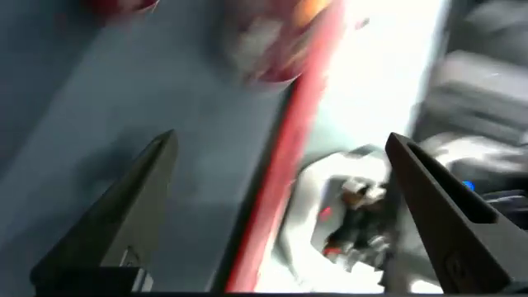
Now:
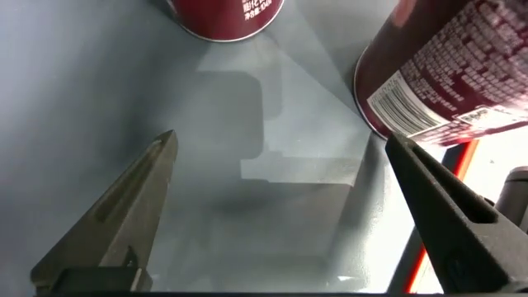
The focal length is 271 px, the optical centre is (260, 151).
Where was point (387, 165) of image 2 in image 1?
[250, 101]
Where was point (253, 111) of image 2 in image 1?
[148, 69]
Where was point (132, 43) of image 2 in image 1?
[43, 21]
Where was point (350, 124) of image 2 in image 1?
[222, 75]
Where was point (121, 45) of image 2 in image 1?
[32, 22]
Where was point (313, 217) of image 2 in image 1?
[196, 140]
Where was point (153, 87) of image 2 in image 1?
[62, 54]
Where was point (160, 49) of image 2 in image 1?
[69, 25]
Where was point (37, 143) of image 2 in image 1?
out of view
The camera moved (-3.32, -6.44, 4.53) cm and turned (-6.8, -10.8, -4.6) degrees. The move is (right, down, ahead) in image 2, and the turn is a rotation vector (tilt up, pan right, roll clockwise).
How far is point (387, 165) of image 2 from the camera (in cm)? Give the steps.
In image 1: (250, 101)
Lens distortion: small
Corrected for the turn = (250, 101) rotated by (6.8, 10.8, 4.6) degrees = (307, 67)
Parallax in y = 67 - 165 = -98 px
Pixels from centre = 67 - 151 = -84 px
Depth = (focal length * move down - pixels from centre * move ahead) / parallax = (271 * (-6.44) - (-84) * 4.53) / (-98) = (-1745.24 - (-380.52)) / (-98) = -1364.72 / (-98) = 13.9 cm
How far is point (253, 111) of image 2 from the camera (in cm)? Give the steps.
In image 1: (148, 69)
Lens distortion: small
Corrected for the turn = (148, 69) rotated by (6.8, 10.8, 4.6) degrees = (208, 31)
Parallax in y = 31 - 111 = -80 px
Pixels from centre = 31 - 151 = -120 px
Depth = (focal length * move down - pixels from centre * move ahead) / parallax = (271 * (-6.44) - (-120) * 4.53) / (-80) = (-1745.24 - (-543.6)) / (-80) = -1201.64 / (-80) = 15.0 cm
